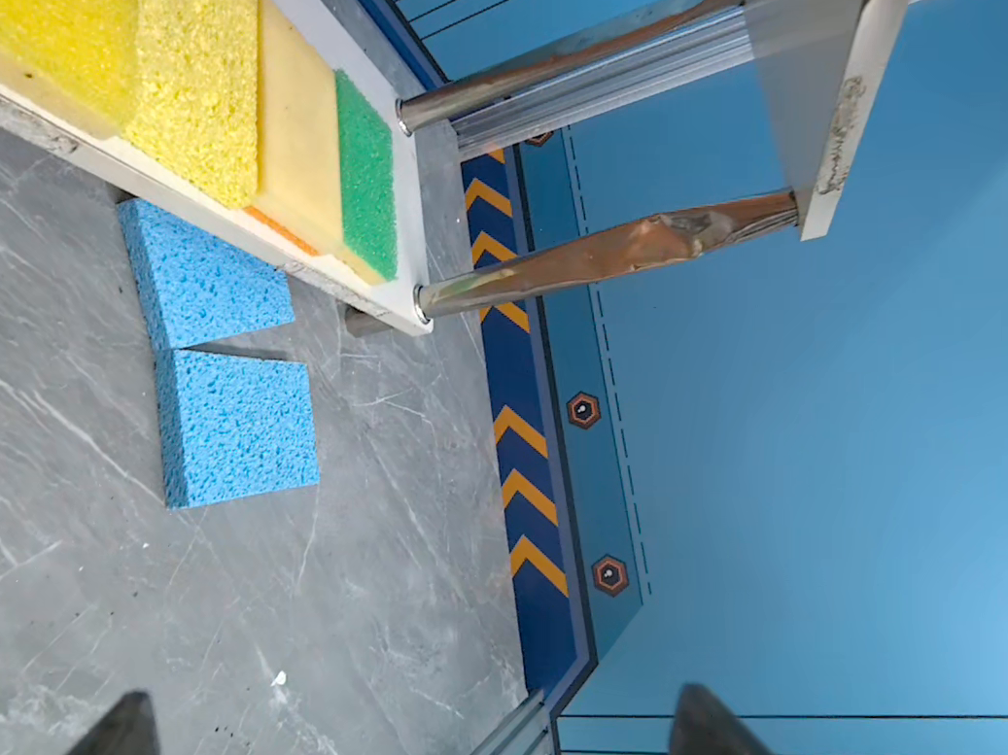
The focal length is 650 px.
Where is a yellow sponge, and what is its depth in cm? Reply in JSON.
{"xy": [301, 200], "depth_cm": 34.4}
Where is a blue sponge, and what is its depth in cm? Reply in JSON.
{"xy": [237, 402], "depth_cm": 37.6}
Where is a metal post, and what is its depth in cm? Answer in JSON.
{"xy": [677, 236], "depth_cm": 44.5}
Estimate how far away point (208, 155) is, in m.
0.29
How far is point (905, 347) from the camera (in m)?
0.73
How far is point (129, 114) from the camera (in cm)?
24.6
